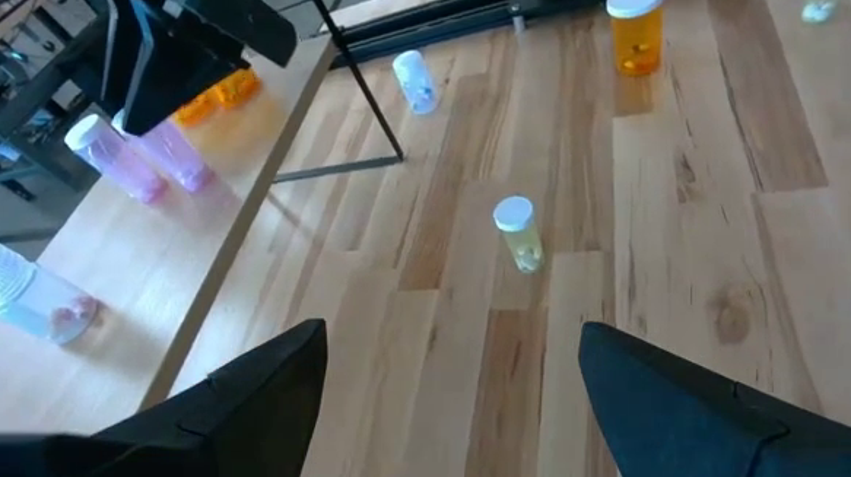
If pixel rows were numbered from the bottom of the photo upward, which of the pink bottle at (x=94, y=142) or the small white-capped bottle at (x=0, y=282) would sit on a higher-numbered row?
the pink bottle
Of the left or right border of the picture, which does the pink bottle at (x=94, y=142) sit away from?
right
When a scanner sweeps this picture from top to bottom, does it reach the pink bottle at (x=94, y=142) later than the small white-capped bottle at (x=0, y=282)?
no
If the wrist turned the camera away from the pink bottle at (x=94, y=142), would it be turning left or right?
right
